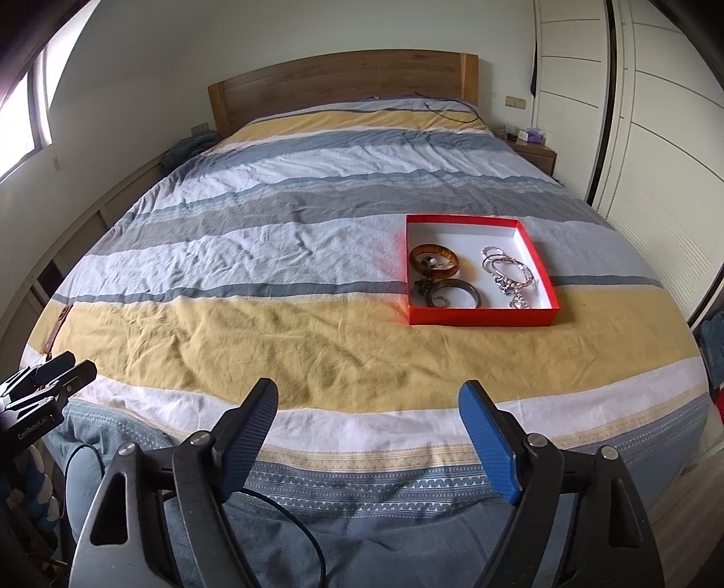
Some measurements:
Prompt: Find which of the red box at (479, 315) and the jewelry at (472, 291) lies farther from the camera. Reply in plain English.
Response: The jewelry is further.

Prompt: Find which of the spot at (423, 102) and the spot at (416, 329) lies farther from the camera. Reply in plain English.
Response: The spot at (423, 102) is further.

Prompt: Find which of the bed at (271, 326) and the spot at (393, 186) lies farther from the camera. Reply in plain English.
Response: The spot at (393, 186) is further.

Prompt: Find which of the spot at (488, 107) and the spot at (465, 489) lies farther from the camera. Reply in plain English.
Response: The spot at (488, 107) is further.

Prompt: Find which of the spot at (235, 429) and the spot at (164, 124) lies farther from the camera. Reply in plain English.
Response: The spot at (164, 124) is further.

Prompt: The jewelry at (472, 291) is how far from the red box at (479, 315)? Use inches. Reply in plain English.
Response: Straight line: 2.4 inches.

